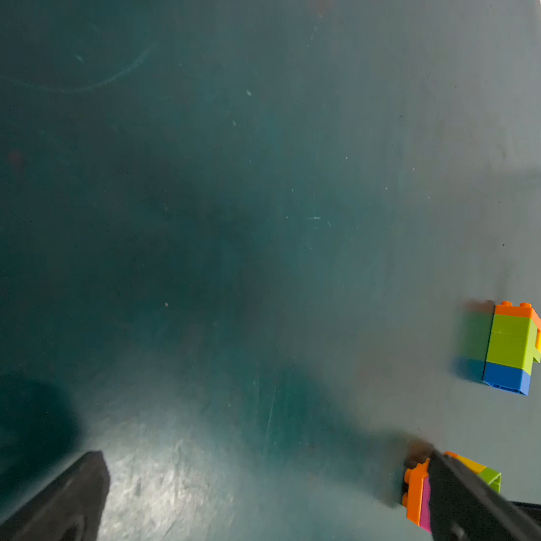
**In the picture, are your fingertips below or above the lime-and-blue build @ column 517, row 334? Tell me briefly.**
In the picture, the fingertips are below the lime-and-blue build @ column 517, row 334.

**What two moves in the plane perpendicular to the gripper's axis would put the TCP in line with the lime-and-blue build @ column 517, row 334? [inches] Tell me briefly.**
You'd move 9.3 inches right and 3.6 inches down.

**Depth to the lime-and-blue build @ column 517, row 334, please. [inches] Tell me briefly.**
Looks like 12.4 inches.

